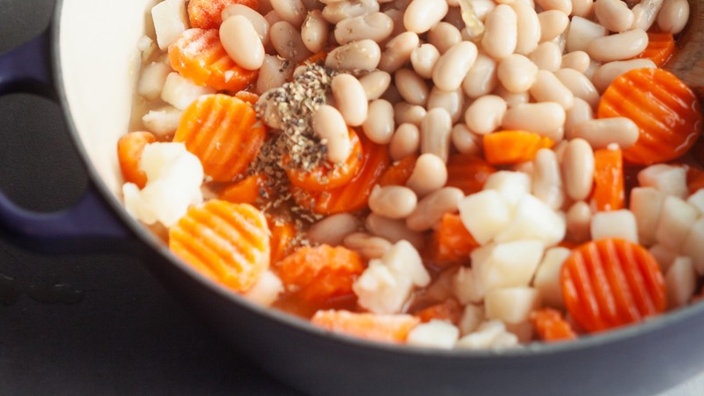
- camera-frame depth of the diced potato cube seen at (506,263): 52.1 cm
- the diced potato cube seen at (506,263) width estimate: 1.3 cm
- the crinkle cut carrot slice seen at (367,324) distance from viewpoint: 51.0 cm
